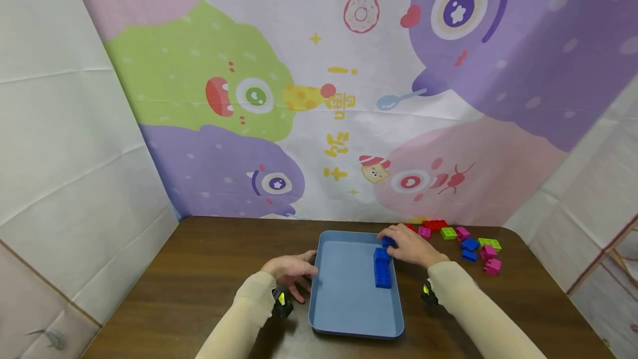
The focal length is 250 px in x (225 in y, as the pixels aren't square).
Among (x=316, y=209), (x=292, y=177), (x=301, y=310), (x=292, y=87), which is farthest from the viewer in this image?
(x=316, y=209)

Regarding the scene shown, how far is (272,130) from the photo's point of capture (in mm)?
557

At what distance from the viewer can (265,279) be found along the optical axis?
0.457 metres

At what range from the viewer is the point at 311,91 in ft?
1.574

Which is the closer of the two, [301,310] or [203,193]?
[301,310]

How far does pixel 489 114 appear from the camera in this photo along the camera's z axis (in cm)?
48.2

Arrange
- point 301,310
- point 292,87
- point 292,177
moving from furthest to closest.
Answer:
point 292,177, point 301,310, point 292,87

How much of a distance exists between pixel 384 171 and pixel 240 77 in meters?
0.381

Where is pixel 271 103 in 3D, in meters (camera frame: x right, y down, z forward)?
(-0.103, -0.175, 0.516)

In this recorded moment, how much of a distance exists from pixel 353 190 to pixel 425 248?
223mm

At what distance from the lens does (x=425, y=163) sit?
568 millimetres

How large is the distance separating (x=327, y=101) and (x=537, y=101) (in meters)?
0.404

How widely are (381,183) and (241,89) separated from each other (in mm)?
394

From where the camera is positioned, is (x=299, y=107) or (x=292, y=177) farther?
(x=292, y=177)

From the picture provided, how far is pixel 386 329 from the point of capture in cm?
50.1

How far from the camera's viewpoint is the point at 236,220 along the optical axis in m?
0.774

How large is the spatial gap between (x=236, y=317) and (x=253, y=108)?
0.428 m

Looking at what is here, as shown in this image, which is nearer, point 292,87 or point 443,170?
point 292,87

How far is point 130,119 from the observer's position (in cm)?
53.0

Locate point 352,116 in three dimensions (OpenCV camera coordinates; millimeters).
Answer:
(65, -147, 520)

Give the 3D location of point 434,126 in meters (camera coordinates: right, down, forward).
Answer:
(0.228, -0.121, 0.506)

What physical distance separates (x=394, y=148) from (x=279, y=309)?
1.403 ft

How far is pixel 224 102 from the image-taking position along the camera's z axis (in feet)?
1.710
